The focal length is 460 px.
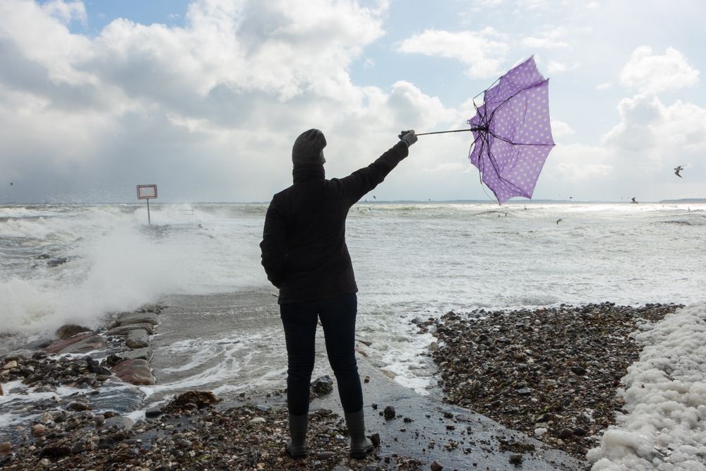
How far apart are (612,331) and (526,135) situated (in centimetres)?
344

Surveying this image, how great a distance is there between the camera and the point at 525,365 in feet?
16.5

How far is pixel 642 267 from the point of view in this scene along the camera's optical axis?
1276 centimetres

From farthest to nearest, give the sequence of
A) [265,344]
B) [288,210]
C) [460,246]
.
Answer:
1. [460,246]
2. [265,344]
3. [288,210]

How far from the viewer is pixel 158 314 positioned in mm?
8328

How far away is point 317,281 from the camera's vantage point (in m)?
2.96

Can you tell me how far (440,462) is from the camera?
3221 mm

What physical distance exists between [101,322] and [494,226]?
26.8m

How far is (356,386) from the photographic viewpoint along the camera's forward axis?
3182 millimetres

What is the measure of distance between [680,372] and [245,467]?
395 cm

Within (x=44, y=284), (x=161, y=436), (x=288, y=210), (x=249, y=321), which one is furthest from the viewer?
(x=44, y=284)

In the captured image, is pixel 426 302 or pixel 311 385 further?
pixel 426 302

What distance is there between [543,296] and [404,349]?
4.41 m

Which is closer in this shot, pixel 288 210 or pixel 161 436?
pixel 288 210

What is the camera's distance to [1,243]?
60.0 ft

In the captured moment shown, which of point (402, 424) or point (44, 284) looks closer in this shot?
point (402, 424)

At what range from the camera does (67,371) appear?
514 cm

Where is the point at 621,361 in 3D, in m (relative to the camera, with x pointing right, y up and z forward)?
(2.87, -1.35, 4.92)

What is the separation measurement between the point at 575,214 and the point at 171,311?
171 feet

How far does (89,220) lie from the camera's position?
31.3 meters

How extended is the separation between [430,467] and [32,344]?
6163 millimetres

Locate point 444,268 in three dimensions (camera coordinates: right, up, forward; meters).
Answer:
(2.55, -0.92, 12.85)

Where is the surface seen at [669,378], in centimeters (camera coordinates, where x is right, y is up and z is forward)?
(288, -131, 420)
